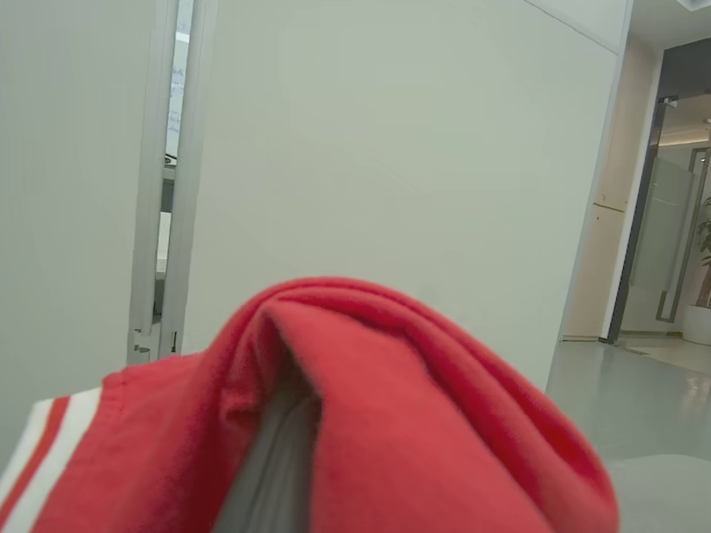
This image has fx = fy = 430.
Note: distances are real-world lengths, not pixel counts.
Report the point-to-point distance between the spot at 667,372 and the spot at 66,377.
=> 379.6 cm
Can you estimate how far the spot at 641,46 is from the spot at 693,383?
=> 275.6 cm
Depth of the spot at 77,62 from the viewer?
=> 56.0 cm
